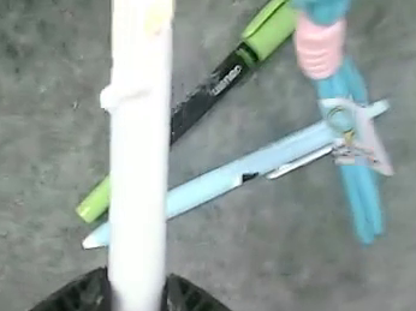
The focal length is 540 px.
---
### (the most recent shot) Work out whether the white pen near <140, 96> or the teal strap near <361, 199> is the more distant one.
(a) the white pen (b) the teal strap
(b) the teal strap

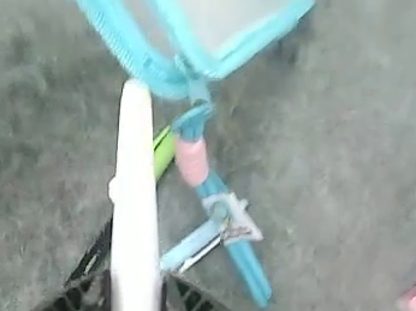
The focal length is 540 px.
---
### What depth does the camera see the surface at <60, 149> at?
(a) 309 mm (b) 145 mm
(a) 309 mm

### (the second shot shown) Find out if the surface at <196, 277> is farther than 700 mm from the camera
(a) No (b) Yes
(a) No

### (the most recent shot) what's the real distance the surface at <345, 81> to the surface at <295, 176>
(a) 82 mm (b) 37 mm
(a) 82 mm

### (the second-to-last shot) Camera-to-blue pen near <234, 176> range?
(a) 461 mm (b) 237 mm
(b) 237 mm

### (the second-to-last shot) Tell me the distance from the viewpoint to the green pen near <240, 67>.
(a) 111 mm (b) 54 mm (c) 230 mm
(c) 230 mm

